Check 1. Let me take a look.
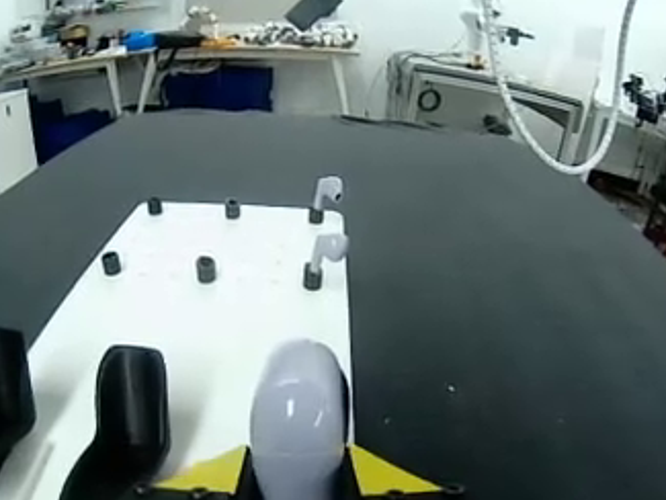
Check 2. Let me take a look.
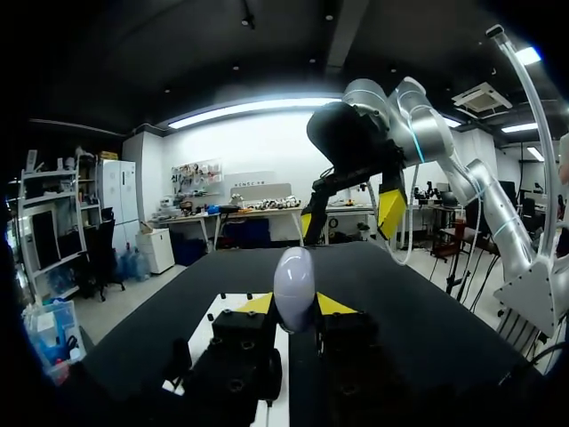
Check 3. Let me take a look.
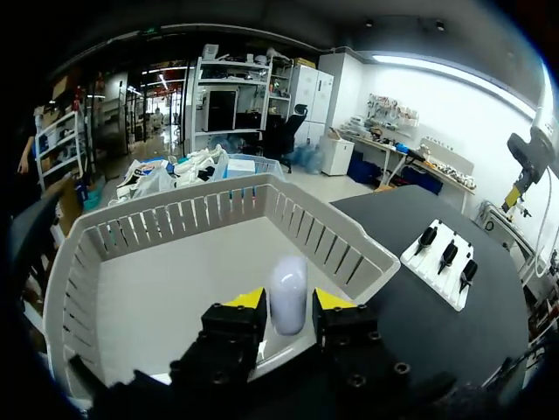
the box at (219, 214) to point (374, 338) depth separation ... 0.7 feet.
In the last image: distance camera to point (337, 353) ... 0.2 feet.
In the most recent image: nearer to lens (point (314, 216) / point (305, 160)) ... Point (314, 216).
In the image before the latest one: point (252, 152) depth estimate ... 10.1 feet.
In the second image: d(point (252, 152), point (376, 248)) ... 9.8 feet.
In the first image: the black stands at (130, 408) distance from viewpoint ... 0.4 feet.
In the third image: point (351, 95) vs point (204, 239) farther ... Point (351, 95).
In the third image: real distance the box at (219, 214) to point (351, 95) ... 13.4 feet.
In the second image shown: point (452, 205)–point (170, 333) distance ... 10.3 feet.
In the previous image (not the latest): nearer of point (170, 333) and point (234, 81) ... Point (170, 333).
